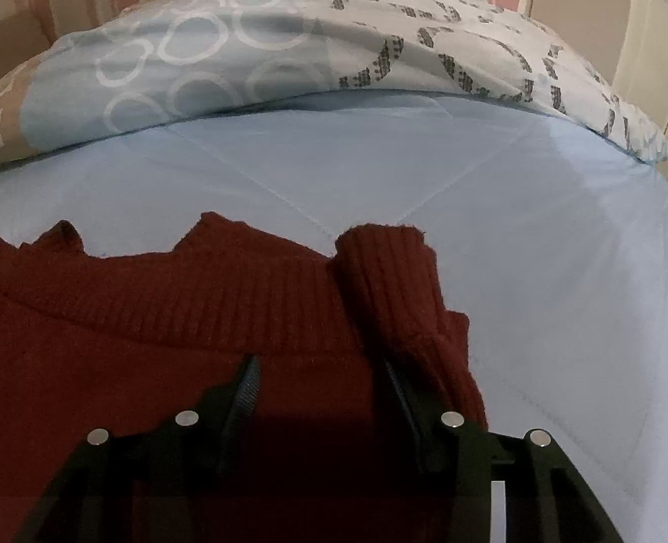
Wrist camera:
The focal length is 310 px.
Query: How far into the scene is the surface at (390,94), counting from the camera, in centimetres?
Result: 31 centimetres.
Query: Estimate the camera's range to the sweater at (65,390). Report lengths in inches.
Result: 4 inches.
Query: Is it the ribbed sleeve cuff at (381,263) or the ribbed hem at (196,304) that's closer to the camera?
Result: The ribbed sleeve cuff.
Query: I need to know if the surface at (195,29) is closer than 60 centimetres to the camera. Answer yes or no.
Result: Yes.
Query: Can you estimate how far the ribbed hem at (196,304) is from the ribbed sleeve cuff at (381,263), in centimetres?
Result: 9 centimetres.
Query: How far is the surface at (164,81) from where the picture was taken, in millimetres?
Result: 273 millimetres.
